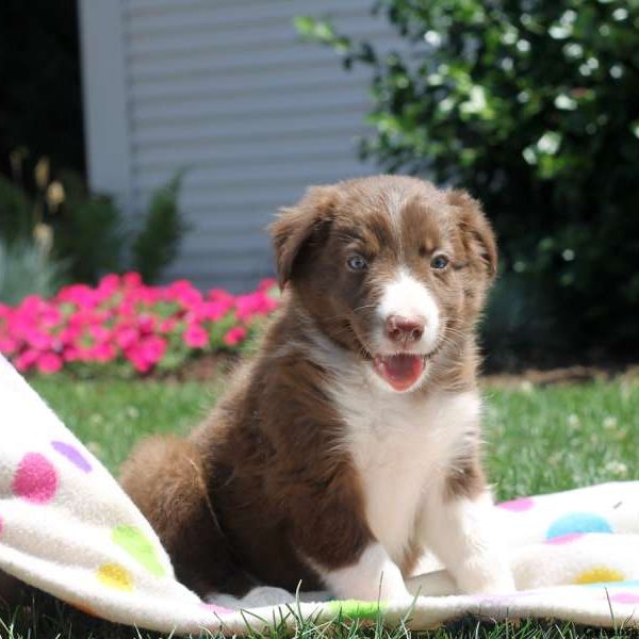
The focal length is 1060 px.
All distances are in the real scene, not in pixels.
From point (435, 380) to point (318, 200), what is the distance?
2.10ft

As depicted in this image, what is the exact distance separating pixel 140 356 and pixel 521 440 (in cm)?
405

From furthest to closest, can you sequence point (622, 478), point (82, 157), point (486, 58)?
point (82, 157) > point (486, 58) > point (622, 478)

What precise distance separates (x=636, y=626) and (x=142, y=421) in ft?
12.8

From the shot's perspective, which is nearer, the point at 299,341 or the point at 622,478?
the point at 299,341

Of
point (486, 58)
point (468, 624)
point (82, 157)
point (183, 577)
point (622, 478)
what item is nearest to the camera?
point (468, 624)

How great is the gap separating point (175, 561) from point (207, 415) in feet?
2.25

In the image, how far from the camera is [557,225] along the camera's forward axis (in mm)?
8188

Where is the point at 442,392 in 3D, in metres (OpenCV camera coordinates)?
(0.36, 0.22, 3.13)

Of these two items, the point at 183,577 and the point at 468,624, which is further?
the point at 183,577

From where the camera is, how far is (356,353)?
9.97 feet

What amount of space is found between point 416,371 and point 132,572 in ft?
3.05

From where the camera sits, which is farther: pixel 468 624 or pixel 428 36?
pixel 428 36

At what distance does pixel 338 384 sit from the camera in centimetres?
304

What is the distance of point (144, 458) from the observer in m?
3.45

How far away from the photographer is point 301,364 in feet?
10.1

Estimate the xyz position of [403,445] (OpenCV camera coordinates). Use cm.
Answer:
(24, 36, 302)

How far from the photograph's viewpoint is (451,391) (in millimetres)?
3148

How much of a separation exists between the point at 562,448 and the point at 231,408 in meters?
2.02

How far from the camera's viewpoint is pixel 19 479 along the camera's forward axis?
278 centimetres

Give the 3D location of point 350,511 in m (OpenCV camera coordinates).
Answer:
(0.09, 0.52, 2.89)

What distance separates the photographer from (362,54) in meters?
8.41

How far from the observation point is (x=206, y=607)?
266cm
